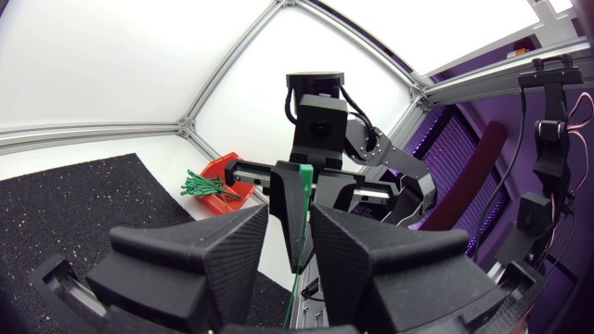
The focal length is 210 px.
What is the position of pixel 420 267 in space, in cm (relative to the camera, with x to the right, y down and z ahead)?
(3.2, 2.8, 3.8)

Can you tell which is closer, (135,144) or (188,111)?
(135,144)

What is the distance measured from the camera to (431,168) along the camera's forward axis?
2.288 metres

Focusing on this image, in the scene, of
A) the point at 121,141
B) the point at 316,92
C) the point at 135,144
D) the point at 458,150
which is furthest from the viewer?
the point at 458,150

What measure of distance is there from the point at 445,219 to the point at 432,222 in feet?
0.524

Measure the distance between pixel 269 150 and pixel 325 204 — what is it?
699 mm

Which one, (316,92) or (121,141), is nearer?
(316,92)

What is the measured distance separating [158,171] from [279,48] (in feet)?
2.095

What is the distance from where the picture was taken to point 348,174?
0.593 ft

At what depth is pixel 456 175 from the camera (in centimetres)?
223.2

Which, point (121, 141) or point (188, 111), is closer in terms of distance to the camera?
point (121, 141)

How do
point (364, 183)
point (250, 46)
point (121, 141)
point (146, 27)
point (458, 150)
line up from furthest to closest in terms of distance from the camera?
1. point (458, 150)
2. point (250, 46)
3. point (121, 141)
4. point (146, 27)
5. point (364, 183)

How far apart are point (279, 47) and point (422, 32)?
0.546 m

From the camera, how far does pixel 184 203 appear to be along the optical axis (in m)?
0.509

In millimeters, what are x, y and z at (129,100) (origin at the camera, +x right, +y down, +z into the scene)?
(-479, -154, 490)

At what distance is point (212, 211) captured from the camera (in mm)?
564

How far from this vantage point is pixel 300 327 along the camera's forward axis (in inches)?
13.62

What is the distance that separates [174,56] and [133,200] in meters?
0.449

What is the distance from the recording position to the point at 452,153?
221.2 centimetres

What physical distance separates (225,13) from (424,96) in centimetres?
78.2

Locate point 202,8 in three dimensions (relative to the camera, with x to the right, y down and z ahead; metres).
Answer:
(-0.255, -0.426, 0.485)

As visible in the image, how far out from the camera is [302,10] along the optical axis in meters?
0.749

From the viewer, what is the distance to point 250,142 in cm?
84.2
